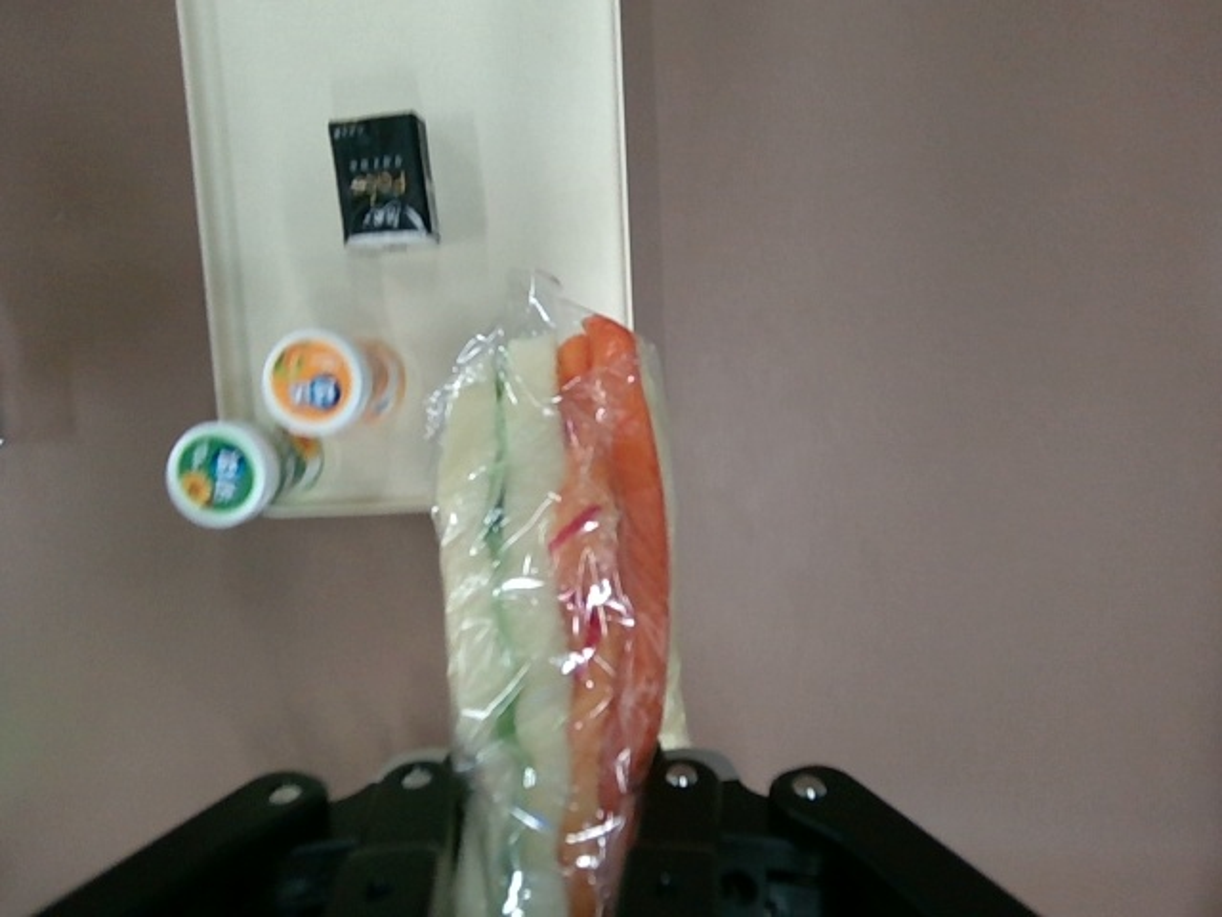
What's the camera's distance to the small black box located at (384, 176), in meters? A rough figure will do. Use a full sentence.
The depth of the small black box located at (384, 176) is 0.43m.

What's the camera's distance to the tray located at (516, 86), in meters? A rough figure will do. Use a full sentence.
The depth of the tray located at (516, 86) is 0.45m.

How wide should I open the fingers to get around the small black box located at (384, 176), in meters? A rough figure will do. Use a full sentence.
The small black box located at (384, 176) measures 0.05m across.

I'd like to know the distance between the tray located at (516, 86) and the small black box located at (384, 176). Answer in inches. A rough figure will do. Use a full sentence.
distance from the tray located at (516, 86) to the small black box located at (384, 176) is roughly 4in

